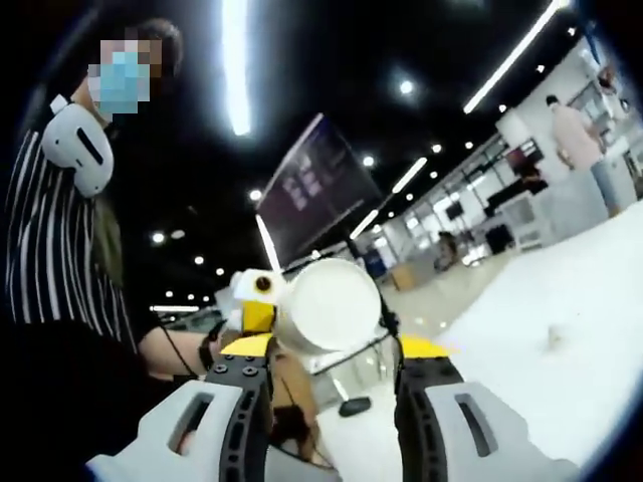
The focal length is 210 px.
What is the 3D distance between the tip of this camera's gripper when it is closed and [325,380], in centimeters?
231.9

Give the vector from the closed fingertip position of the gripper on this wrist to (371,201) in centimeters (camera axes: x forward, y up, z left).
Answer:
(47.4, 18.1, -10.3)

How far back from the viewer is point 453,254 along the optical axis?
5.143 metres

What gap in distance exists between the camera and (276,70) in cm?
152.4

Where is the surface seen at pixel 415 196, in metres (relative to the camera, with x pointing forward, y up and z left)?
(5.791, 1.412, -2.440)

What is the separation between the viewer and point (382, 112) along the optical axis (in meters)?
2.646

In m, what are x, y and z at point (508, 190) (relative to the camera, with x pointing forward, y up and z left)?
(3.172, 1.124, -3.652)

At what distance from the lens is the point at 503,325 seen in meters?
0.446

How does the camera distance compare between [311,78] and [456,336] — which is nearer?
[456,336]

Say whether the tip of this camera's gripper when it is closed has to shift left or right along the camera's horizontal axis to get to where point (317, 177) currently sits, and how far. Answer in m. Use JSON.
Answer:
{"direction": "left", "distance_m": 0.057}

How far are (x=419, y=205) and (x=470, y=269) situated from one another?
2.472 metres

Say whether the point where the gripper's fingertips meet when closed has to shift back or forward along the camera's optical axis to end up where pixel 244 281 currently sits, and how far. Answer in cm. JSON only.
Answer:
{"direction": "forward", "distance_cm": 14.3}

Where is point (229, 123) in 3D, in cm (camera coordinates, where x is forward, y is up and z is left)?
(185.7, 132.6, 111.1)

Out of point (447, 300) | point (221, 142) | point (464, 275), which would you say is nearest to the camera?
point (221, 142)

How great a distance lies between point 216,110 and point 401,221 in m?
5.269

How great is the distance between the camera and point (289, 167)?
76.7 cm

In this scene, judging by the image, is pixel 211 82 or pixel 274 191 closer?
pixel 274 191

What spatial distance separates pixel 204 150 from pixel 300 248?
83.73 inches

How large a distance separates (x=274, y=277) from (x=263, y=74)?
217.1 centimetres

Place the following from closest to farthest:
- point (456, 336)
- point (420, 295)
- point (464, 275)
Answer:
point (456, 336)
point (464, 275)
point (420, 295)

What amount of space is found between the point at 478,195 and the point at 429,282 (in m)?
2.836

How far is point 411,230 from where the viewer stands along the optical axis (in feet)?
18.742

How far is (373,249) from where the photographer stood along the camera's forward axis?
6155 mm

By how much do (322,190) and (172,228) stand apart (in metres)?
3.476

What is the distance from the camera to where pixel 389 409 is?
402mm

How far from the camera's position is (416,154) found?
4.022 m
